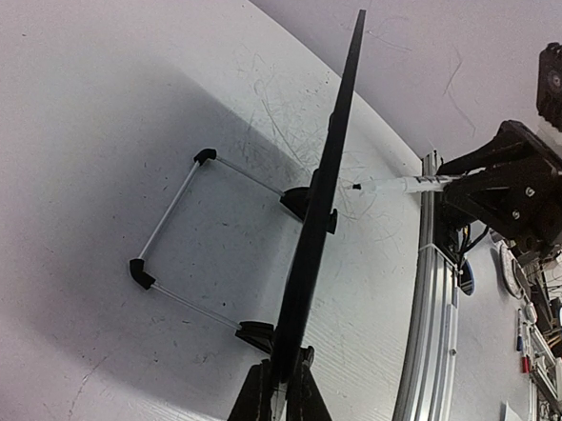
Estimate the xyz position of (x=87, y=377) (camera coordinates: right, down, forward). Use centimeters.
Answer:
(-13.4, 11.6, 17.6)

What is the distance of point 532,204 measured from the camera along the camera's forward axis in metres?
0.18

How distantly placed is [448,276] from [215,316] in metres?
0.41

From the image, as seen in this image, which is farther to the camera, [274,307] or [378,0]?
[378,0]

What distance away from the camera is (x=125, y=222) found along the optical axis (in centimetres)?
24.8

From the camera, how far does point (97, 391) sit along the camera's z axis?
0.18 metres

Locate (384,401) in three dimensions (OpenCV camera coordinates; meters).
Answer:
(0.118, 0.218, 0.313)

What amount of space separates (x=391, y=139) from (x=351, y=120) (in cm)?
12.5

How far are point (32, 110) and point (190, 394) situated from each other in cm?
28.5

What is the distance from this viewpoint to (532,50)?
459 mm

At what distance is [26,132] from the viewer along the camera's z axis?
22.1 cm

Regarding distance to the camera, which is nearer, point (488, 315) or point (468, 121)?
point (488, 315)

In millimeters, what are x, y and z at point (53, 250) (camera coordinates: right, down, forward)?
(-171, 30, 202)

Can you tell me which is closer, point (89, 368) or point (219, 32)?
point (89, 368)

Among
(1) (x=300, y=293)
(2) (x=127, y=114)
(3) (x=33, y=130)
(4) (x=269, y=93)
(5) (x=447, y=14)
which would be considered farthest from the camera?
(5) (x=447, y=14)

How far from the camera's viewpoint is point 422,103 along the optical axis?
0.63 metres

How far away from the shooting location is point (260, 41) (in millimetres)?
519

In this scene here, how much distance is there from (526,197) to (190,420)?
0.968ft

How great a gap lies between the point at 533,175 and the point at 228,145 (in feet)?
0.98

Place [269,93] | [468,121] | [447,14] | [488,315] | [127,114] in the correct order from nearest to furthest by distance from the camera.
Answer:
1. [127,114]
2. [269,93]
3. [447,14]
4. [488,315]
5. [468,121]

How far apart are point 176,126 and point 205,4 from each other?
0.32 meters

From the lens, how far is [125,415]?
0.18 meters

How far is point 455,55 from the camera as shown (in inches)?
21.23
